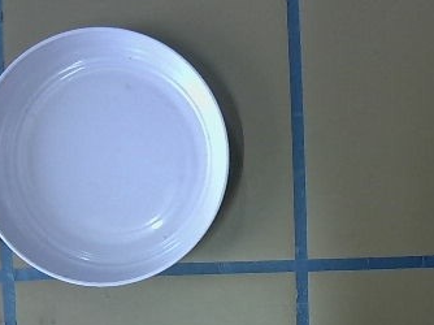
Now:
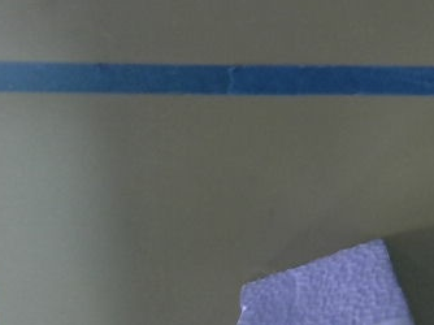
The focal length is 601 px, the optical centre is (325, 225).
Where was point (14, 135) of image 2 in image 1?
[331, 288]
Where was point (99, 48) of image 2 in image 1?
[369, 251]
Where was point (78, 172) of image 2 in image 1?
[356, 304]
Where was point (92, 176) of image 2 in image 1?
[362, 305]
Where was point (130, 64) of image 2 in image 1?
[381, 256]
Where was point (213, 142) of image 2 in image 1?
[415, 288]
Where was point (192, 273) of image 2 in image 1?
out of view
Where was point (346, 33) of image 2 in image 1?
out of view
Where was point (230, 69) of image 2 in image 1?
[422, 256]
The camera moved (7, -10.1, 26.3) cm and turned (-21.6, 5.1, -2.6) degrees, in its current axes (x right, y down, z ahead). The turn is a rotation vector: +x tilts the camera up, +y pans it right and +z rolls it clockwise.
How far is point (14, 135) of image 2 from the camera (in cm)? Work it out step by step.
In image 1: (331, 288)
Lens distortion: small
Without the rotation = (331, 288) rotated by (21.6, -5.1, 2.6) degrees = (278, 56)
Parallax in x = 278 − 14 = 264 px
Pixels from centre = 278 − 325 = -47 px
Depth = (focal length × move right − pixels from centre × move ahead) / parallax = (601 × 7 − (-47) × 26.3) / 264 = (4207 − (-1236.1)) / 264 = 5443.1 / 264 = 20.6 cm
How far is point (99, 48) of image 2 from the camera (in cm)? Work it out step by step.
In image 1: (369, 251)
Lens distortion: small
Without the rotation = (369, 251) rotated by (21.6, -5.1, 2.6) degrees = (320, 18)
Parallax in x = 320 − 99 = 221 px
Pixels from centre = 320 − 325 = -5 px
Depth = (focal length × move right − pixels from centre × move ahead) / parallax = (601 × 7 − (-5) × 26.3) / 221 = (4207 − (-131.5)) / 221 = 4338.5 / 221 = 19.6 cm
